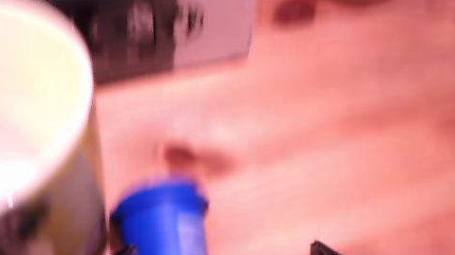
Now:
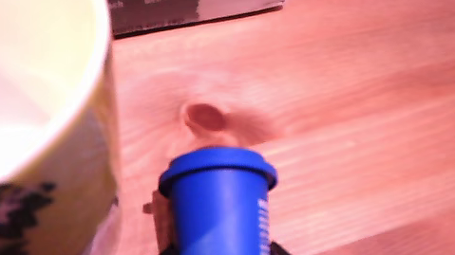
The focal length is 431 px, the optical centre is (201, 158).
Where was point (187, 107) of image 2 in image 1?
[164, 144]
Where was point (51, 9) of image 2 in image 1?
[49, 70]
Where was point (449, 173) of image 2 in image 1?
[388, 199]
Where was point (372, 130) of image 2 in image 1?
[323, 163]
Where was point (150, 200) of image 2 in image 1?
hidden
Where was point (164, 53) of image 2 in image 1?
[143, 97]
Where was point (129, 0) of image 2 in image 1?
[114, 50]
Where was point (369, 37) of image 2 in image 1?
[322, 83]
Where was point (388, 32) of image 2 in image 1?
[339, 78]
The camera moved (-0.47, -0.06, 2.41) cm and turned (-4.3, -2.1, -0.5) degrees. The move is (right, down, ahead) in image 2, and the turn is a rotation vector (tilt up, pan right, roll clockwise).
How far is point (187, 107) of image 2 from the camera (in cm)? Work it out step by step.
In image 1: (164, 144)
Lens distortion: small
With the camera's turn undone = (164, 144) rotated by (4.3, 2.1, 0.5) degrees = (180, 111)
Disparity in x = 180 - 187 = -7 px, too small to triangulate
Depth by eye: about 17.2 cm
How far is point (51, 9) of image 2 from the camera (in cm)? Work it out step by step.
In image 1: (49, 70)
Lens distortion: small
With the camera's turn undone = (49, 70) rotated by (4.3, 2.1, 0.5) degrees = (65, 36)
Disparity in y = 36 - 9 = 27 px
Pixels from centre = 36 - 158 = -122 px
Depth = (focal length * move down - pixels from centre * move ahead) / disparity = (431 * (-0.06) - (-122) * 2.41) / 27 = (-25.86 - (-294.02)) / 27 = 268.16 / 27 = 9.9 cm
